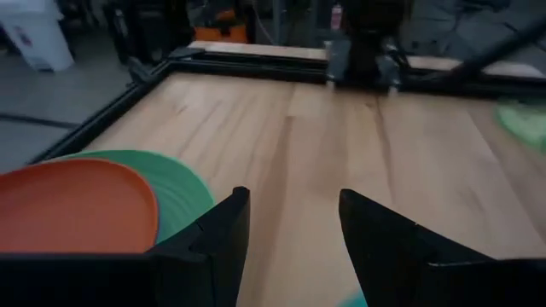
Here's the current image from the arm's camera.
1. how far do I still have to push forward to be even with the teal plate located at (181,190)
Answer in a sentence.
The axial distance from the jaws to the teal plate located at (181,190) is 5.9 inches.
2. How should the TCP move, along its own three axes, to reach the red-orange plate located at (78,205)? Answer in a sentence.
Using the gripper's own axes, the move from the fingertips to the red-orange plate located at (78,205) is 7.9 inches left, 3.1 inches down and 5.3 inches forward.
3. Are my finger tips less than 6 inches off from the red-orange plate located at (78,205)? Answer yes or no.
no
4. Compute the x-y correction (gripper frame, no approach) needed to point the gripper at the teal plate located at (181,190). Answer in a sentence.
To line the gripper up with the teal plate located at (181,190) in its own frame, it should move 4.1 inches left and 2.8 inches down.
